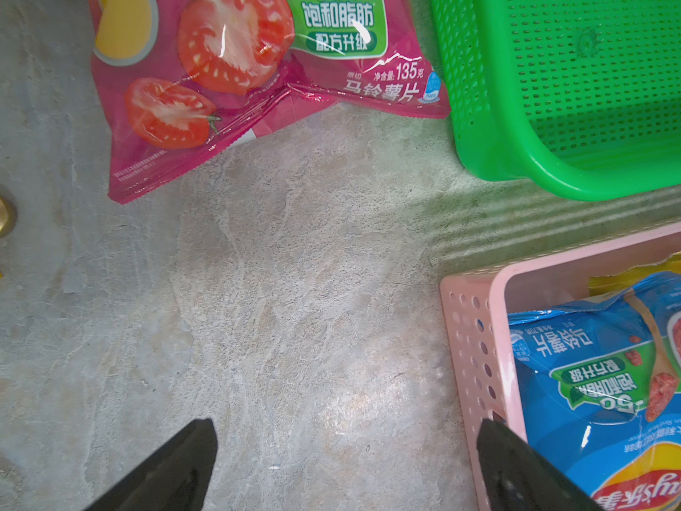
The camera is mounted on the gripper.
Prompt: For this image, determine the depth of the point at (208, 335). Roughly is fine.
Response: 21 centimeters.

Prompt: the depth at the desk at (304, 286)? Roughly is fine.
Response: 22 centimeters.

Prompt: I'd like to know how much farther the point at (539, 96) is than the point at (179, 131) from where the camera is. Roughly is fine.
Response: 11 centimeters.

